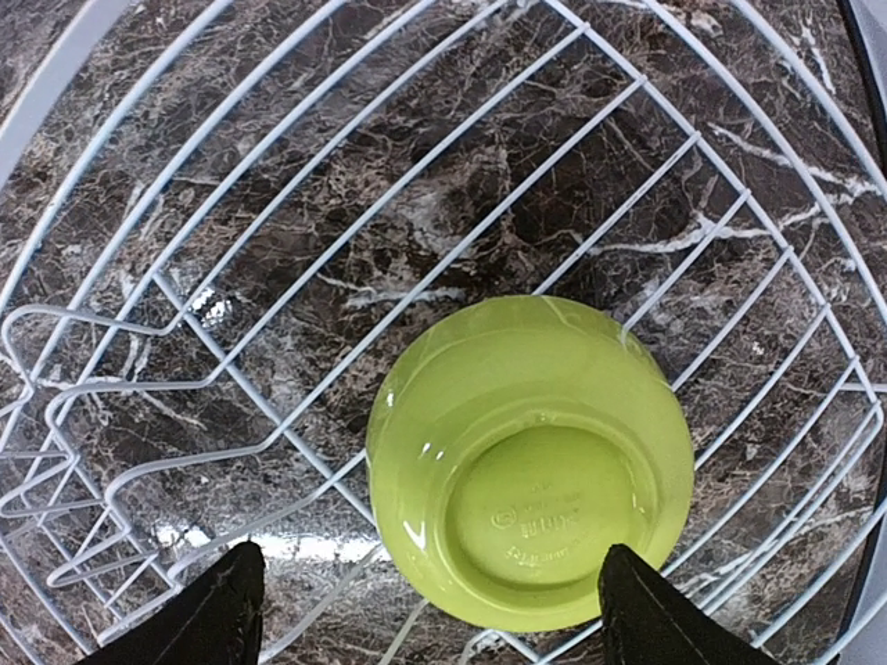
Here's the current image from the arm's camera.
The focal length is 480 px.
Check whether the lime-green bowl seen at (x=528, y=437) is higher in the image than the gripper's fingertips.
Yes.
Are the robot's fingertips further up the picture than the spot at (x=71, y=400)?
No.
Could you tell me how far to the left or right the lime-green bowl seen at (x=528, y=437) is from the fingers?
About 0.9 in to the right, I think.
